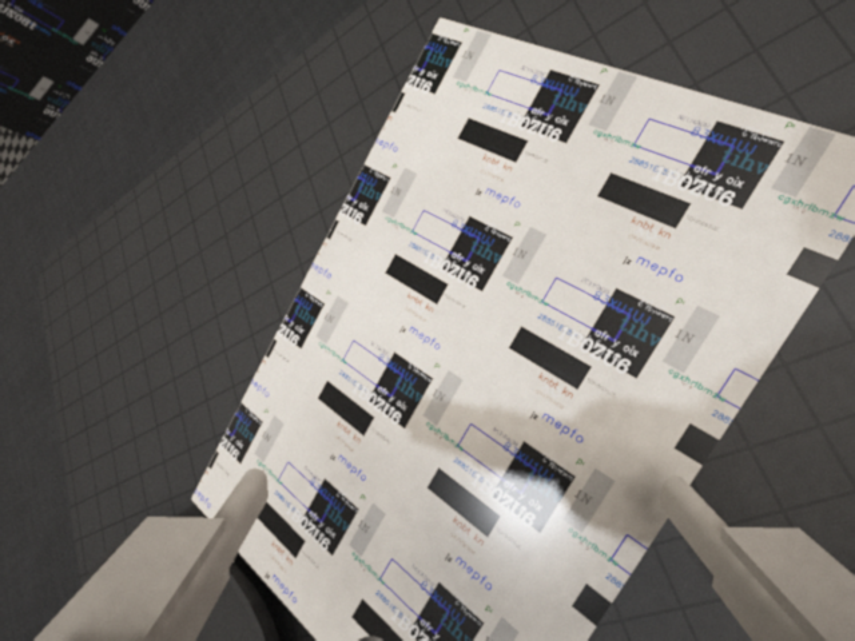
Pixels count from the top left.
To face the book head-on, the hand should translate 2.3 cm to the right and 2.8 cm up.
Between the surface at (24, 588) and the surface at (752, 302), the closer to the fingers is the surface at (752, 302).
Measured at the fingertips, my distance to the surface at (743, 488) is 9.6 cm.
